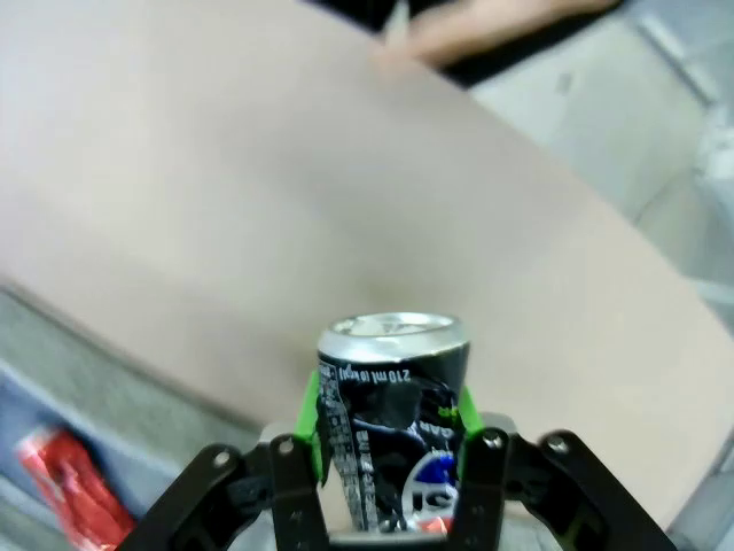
Operator: Using depth, how far is the surface at (x=94, y=157) from the surface at (x=246, y=474) (meters)? Tell me briefly.
Robot: Estimated: 0.246 meters.
Operator: How far does the surface at (x=170, y=428) lie from the point of view of this shot (meters)? Answer in a sentence.
Robot: That's 0.220 meters.
Operator: quick q: the surface at (x=246, y=474) under 0.2 meters from the cam? Reply YES or NO.
Robot: YES.
Operator: So how far away from us is the surface at (x=194, y=315) in this picture (meters)? Tell me briefly.
Robot: 0.262 meters, roughly.
Operator: Give me the direct distance from the surface at (x=194, y=315) to the surface at (x=671, y=63). Give it in meters. Tell me briefly.
Robot: Estimated: 1.874 meters.
Operator: What distance separates the surface at (x=671, y=63) from the camera (meters)? Tell me briefly.
Robot: Depth: 1.197 meters.
Operator: Depth to the surface at (x=243, y=397), please. Give it in meters. Tell me briefly.
Robot: Estimated at 0.274 meters.
Operator: Is the surface at (x=239, y=395) less than 0.13 meters away from where the picture was taken? Reply YES or NO.
Robot: NO.
